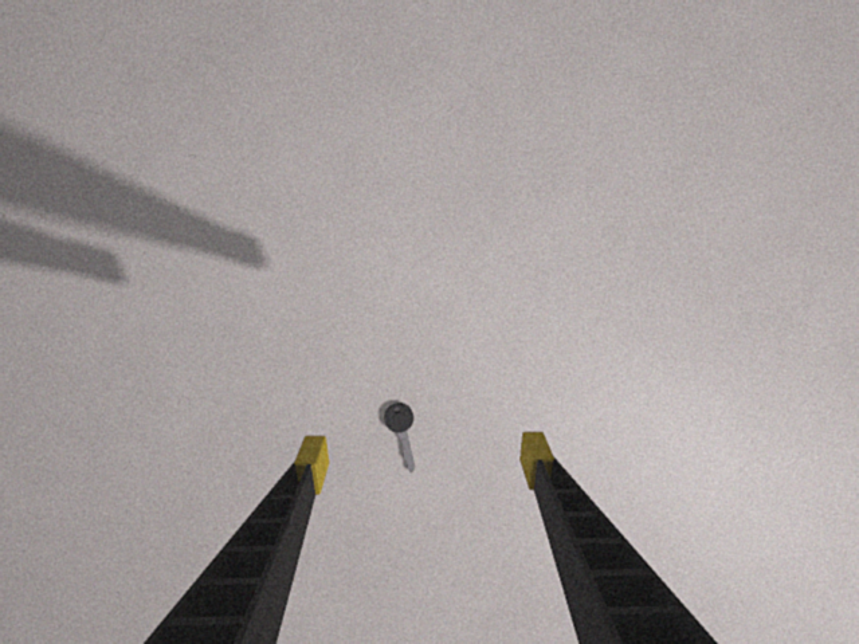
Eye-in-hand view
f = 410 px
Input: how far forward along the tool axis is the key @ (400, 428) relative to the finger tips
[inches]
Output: Roughly 3.5 inches.
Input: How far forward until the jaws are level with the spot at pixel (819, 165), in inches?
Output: Close to 6.7 inches.
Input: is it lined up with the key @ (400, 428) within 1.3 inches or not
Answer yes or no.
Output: no
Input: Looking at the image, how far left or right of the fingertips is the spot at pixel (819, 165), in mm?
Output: That's 271 millimetres right.
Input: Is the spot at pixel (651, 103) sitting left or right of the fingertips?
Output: I'm going with right.
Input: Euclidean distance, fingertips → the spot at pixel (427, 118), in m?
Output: Around 0.187 metres, I'd say.
